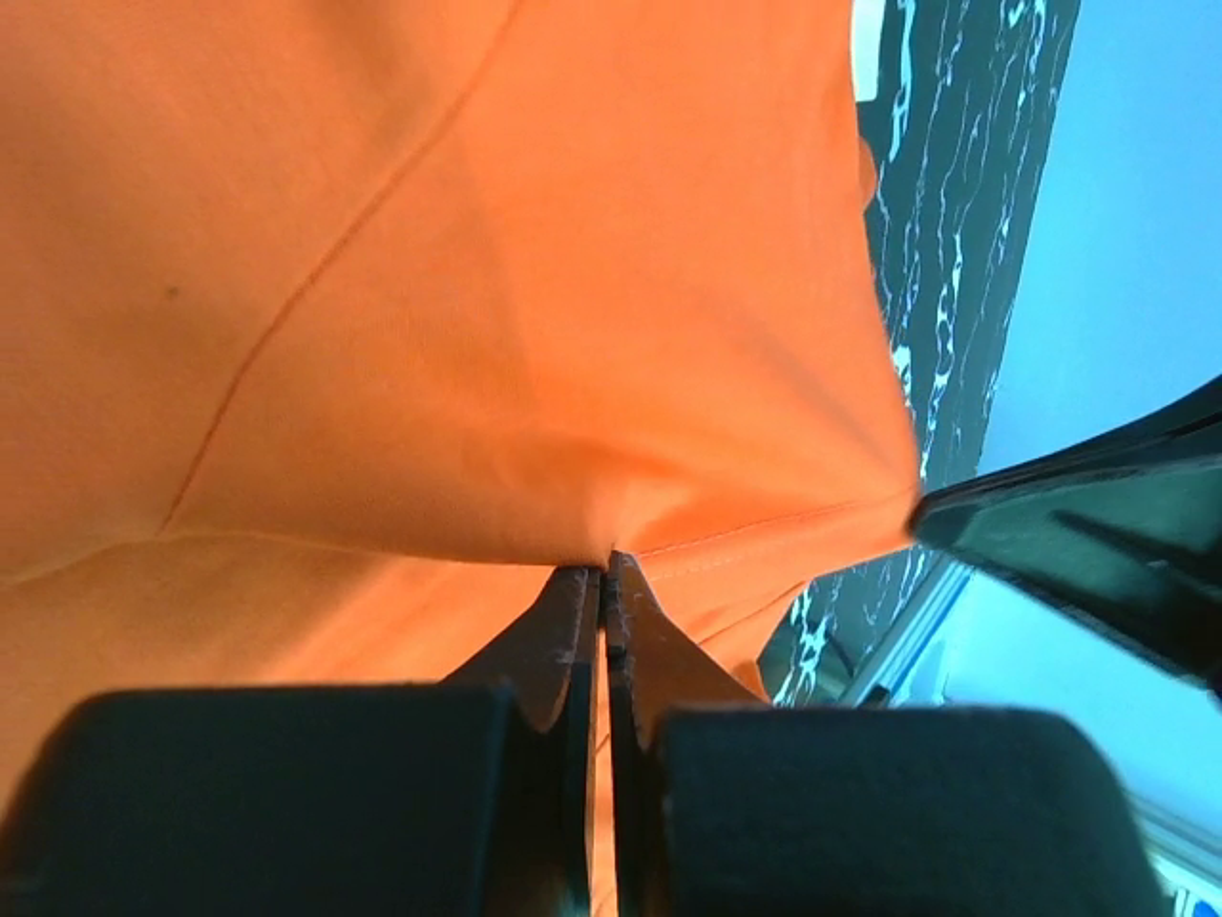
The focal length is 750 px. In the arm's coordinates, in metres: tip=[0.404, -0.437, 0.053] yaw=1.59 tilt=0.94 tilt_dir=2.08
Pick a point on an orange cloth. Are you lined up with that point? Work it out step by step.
Orange cloth: pixel (392, 295)
Spot straight below the gripper: (538, 529)
Offset right in the image ≈ -0.027 m
Offset up in the image ≈ 0.056 m
Image right, in the arm's axes = (cos(yaw), sin(yaw)) = (cos(1.59), sin(1.59)) = (-0.019, 1.000)
Image up, in the arm's axes = (-sin(yaw), cos(yaw)) = (-1.000, -0.019)
Move = offset right * image right + offset up * image up = -0.027 * (-0.019, 1.000) + 0.056 * (-1.000, -0.019) = (-0.055, -0.028) m
New position = tip + move = (0.404, -0.437) + (-0.055, -0.028) = (0.349, -0.465) m
Distance to move = sqrt((-0.055)^2 + (-0.028)^2) = 0.062 m
Lined up (within 0.02 m)? 0.062 >= 0.02, so no
